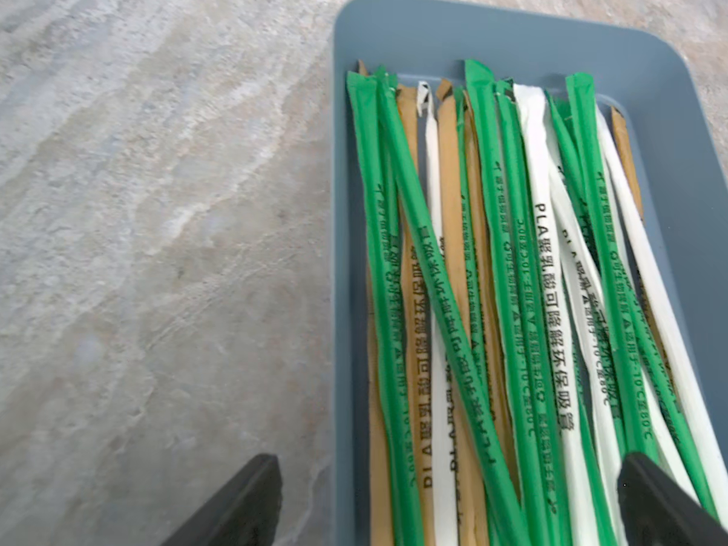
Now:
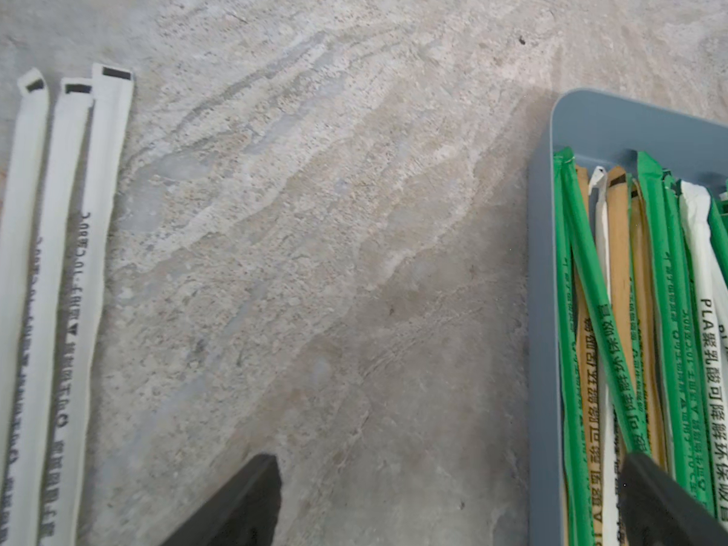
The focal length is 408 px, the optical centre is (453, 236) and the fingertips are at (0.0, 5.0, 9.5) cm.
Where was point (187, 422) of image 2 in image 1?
out of view
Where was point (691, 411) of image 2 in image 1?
[527, 323]
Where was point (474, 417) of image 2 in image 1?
[287, 372]
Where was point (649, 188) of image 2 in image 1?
[478, 97]
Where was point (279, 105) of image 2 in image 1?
[24, 61]
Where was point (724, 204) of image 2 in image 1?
[563, 103]
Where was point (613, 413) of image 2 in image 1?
[440, 339]
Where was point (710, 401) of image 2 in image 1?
[547, 308]
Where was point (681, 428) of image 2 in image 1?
[513, 342]
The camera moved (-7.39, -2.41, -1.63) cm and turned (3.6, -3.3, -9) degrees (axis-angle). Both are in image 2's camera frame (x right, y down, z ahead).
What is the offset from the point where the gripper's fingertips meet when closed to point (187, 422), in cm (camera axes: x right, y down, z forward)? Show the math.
Match in image 1: out of view, so can't triangulate
Depth ≈ 15.2 cm
Right of the camera ≈ -9.9 cm
Down from the camera ≈ 6.5 cm
Offset = (right, down, depth) - fingertips = (-9.9, 6.5, 15.2) - (0.0, 5.0, 9.5) = (-9.9, 1.5, 5.7) cm
Between the fingers? no
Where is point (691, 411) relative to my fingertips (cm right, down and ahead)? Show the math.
Match in image 1: (527, 323)
Lens distortion: small
With the camera's turn undone = (527, 323) rotated by (-3.6, 3.3, 9) degrees = (536, 364)
Parallax in x = 536 - 691 = -155 px
Pixels from centre = 536 - 453 = 83 px
Depth = (focal length · move right - pixels from centre · move ahead) / parallax = (408 · (-7.39) - 83 · (-1.63)) / (-155) = (-3015.12 - (-135.29)) / (-155) = -2879.83 / (-155) = 18.6 cm
Right of the camera ≈ 10.9 cm
Down from the camera ≈ 7.5 cm
Offset = (right, down, depth) - fingertips = (10.9, 7.5, 18.6) - (0.0, 5.0, 9.5) = (10.9, 2.5, 9.1) cm
Between the fingers? no
